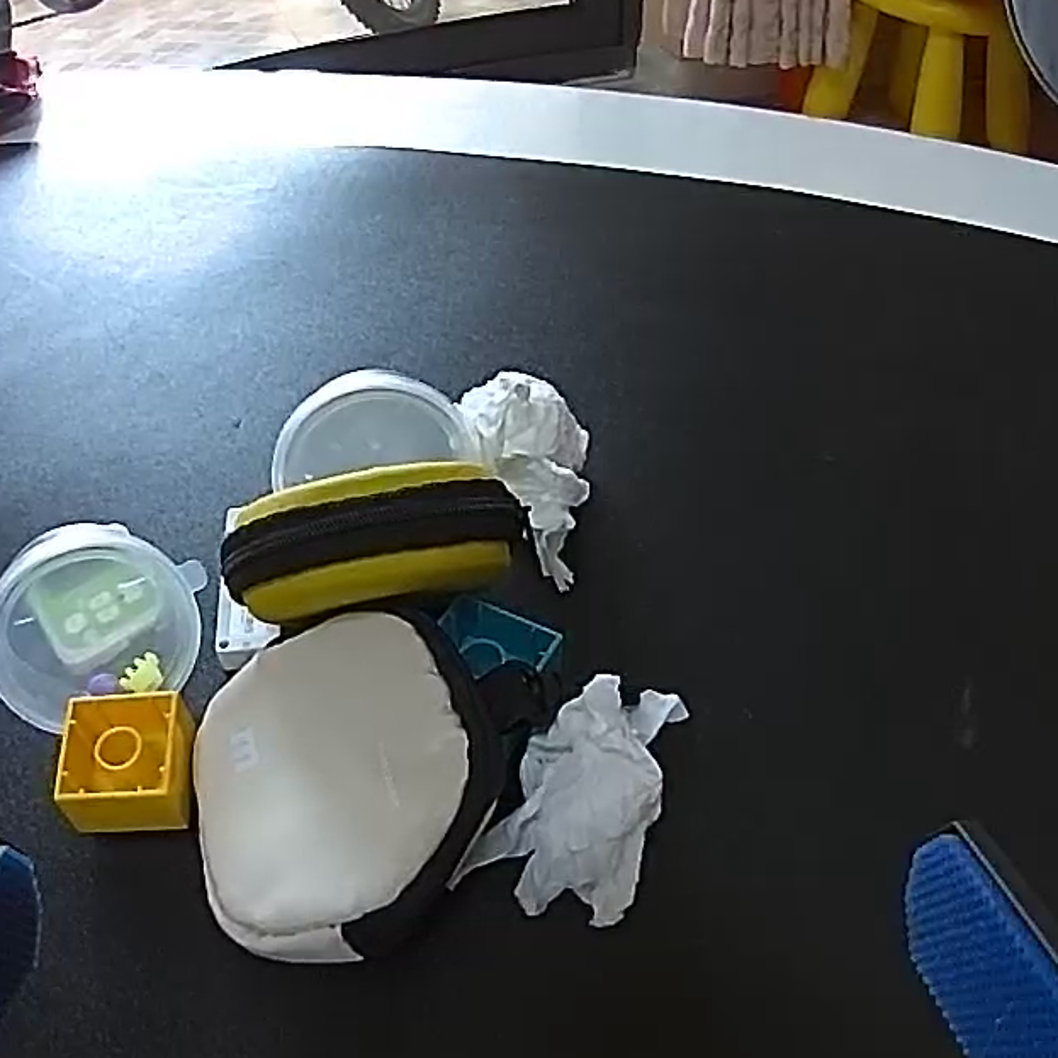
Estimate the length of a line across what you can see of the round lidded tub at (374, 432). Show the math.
Real size ≈ 5.1 cm
Edge pixels: (277, 434), (456, 410)
Apparent size = √((456 - 277)² + (434 - 410)²) = 181 px
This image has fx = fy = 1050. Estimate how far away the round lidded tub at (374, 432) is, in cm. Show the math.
Distance = focal length · real size / apparent size = 1050 · 5.1 / 181 = 29.6 cm
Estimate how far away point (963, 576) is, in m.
0.300
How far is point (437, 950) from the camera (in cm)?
23.7
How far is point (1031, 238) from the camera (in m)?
0.429
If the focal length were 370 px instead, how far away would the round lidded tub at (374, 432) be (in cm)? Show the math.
Distance = focal length · real size / apparent size = 370 · 5.1 / 181 = 10.4 cm
